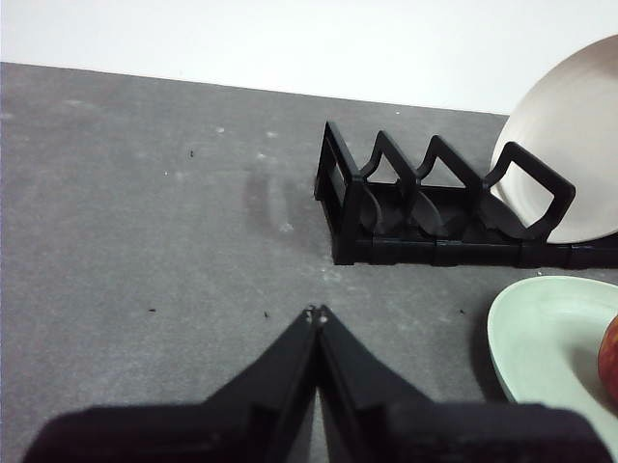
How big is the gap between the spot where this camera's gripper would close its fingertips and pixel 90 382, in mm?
167

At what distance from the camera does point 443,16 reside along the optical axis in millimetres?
704

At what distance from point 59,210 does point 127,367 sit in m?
0.178

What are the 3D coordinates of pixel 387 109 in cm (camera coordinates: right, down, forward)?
(11.9, -20.5, 73.0)

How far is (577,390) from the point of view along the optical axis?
27.4 cm

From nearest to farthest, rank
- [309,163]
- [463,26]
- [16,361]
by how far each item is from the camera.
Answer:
[16,361] < [309,163] < [463,26]

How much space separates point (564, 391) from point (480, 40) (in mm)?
634

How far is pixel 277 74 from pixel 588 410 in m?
0.619

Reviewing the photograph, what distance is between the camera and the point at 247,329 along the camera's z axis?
0.282 metres

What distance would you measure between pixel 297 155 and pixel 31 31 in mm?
439

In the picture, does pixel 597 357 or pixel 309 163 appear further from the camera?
pixel 309 163

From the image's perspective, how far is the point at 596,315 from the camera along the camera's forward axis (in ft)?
1.087

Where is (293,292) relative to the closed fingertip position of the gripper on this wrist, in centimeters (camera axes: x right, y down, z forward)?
(-1.7, 1.7, 18.5)

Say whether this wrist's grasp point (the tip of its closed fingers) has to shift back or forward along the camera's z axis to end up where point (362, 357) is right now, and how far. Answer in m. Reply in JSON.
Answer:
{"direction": "back", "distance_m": 0.037}

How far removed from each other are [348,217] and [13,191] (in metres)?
0.283

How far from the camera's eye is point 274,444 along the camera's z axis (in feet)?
0.235

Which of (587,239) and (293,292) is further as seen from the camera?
(587,239)

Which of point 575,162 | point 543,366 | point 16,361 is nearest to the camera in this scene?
point 16,361

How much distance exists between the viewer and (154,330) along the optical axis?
0.270 m

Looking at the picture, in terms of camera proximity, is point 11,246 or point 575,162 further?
point 575,162

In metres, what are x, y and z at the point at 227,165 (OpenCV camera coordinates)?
(-0.095, -0.072, 0.471)

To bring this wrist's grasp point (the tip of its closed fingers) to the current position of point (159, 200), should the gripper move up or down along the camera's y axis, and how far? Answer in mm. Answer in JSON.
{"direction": "up", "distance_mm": 56}

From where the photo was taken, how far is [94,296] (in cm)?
28.6

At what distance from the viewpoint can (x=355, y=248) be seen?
354mm

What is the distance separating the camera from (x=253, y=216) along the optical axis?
1.293 feet

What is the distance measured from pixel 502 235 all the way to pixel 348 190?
169mm

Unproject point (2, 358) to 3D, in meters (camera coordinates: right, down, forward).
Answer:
(-0.171, 0.069, 0.239)
